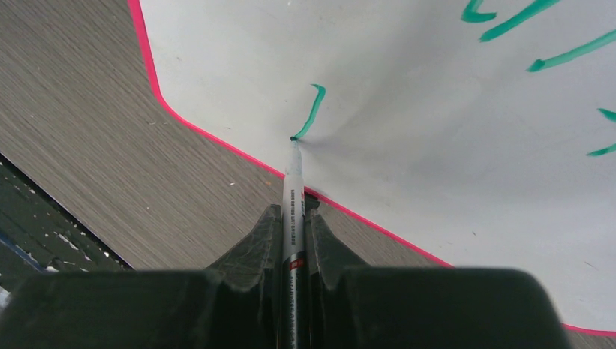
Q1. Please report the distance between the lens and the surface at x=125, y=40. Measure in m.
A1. About 0.234 m.

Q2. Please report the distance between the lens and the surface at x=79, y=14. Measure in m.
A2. About 0.230 m.

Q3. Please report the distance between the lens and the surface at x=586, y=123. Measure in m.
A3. About 0.105 m.

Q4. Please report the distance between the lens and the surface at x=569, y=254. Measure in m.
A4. About 0.167 m.

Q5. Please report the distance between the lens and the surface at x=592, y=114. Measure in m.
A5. About 0.102 m.

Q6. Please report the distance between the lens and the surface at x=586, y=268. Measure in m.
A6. About 0.171 m.

